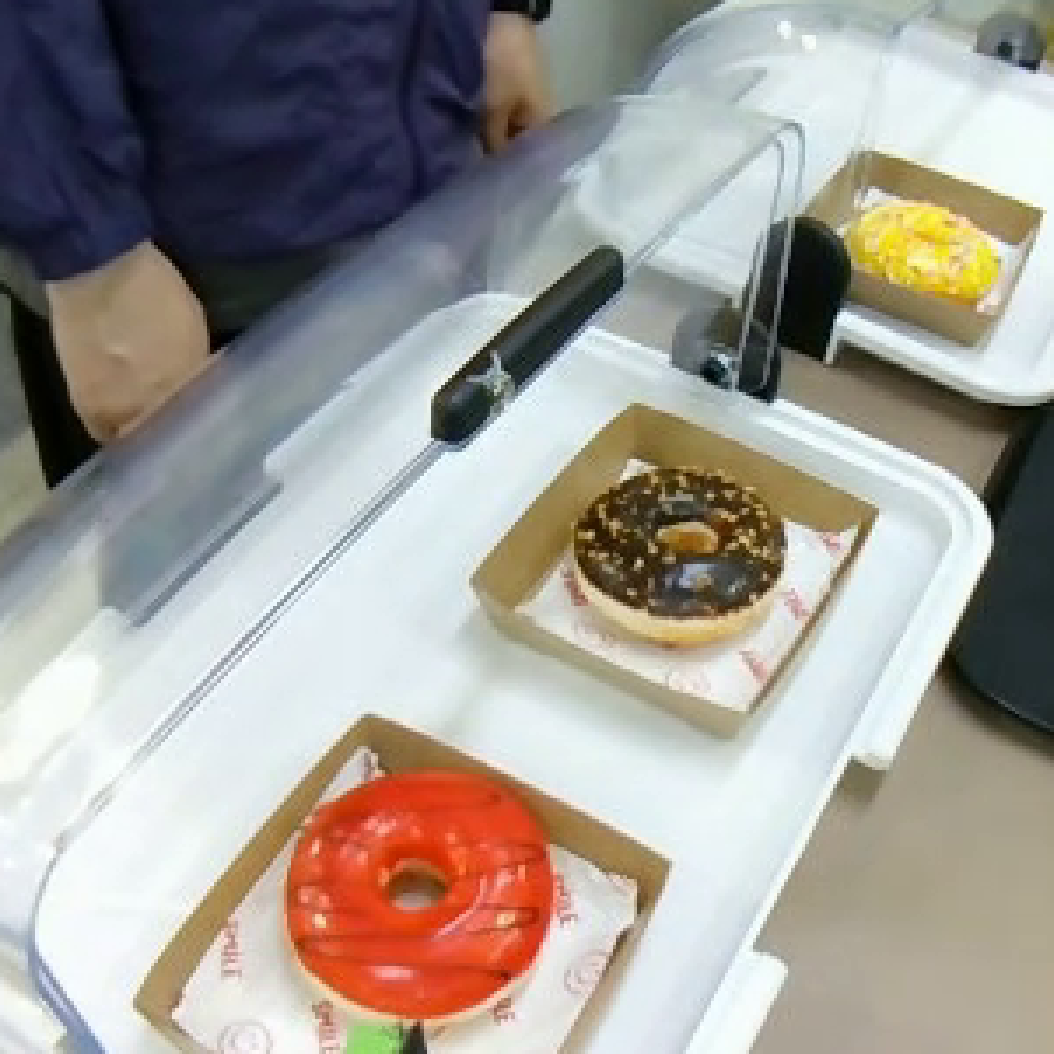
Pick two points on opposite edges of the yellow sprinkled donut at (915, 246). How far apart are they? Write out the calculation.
True span ≈ 9.3 cm
Edge pixels: (854, 223), (1000, 272)
Span in the image = sqrt((1000 - 854)^2 + (272 - 223)^2) = 154 px
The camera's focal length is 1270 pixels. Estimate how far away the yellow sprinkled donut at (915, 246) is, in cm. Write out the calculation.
Distance = focal length * true span / span in the image = 1270 * 9.3 / 154 = 76.7 cm
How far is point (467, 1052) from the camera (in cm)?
41.1
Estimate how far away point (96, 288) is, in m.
0.60
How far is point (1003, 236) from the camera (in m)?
0.81
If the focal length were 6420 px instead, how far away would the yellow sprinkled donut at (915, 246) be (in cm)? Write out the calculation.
Distance = focal length * true span / span in the image = 6420 * 9.3 / 154 = 387.7 cm
